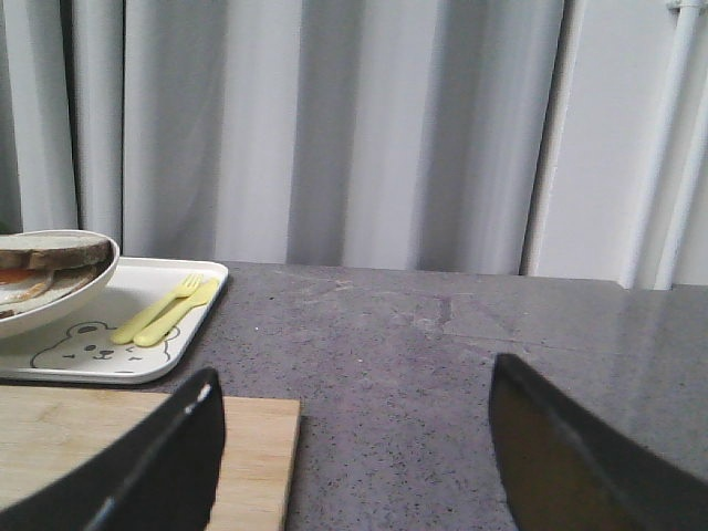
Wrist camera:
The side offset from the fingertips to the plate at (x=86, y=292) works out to 10 inches to the left.
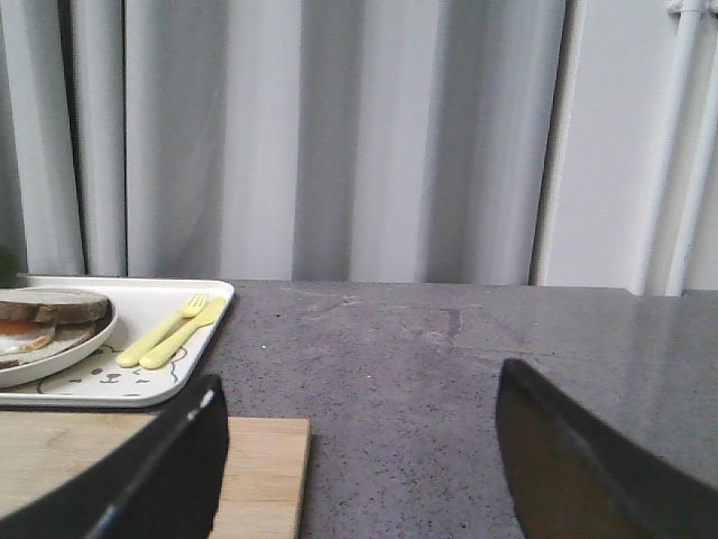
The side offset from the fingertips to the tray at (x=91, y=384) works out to 9 inches to the left.
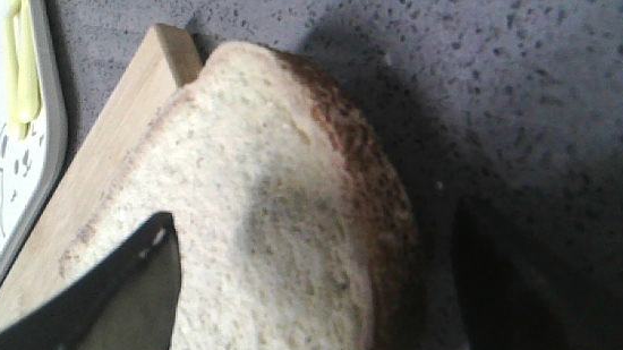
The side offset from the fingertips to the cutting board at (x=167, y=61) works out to 2 inches to the left.
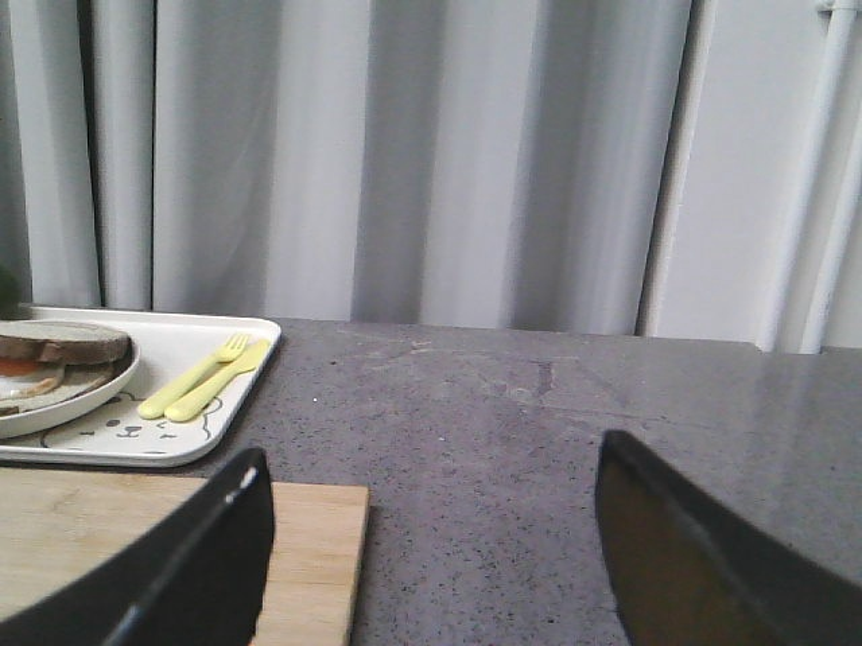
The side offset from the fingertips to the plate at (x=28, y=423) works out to 11 inches to the left.
